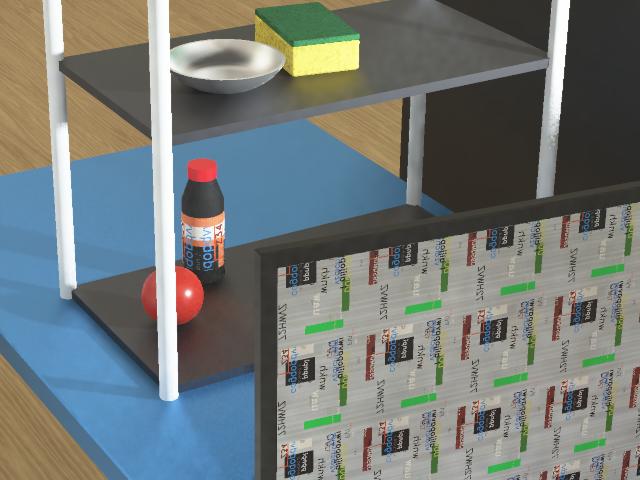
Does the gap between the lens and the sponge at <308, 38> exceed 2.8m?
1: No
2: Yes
1
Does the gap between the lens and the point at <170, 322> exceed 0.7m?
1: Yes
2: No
1
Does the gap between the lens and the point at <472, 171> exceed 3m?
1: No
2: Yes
1
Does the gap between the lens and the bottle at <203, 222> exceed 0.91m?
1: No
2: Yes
2
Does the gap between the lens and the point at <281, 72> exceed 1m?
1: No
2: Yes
2
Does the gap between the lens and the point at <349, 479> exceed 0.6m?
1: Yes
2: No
1
